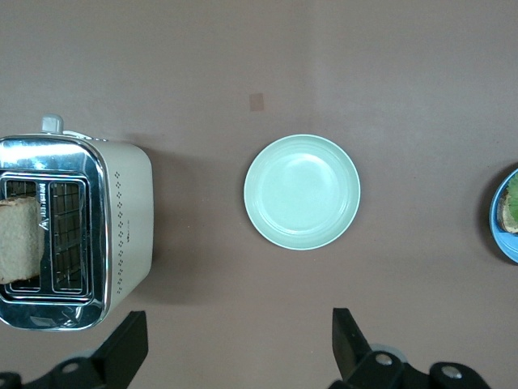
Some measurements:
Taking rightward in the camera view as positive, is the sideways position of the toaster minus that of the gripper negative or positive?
negative
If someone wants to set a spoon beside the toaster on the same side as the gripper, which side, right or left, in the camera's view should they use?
right
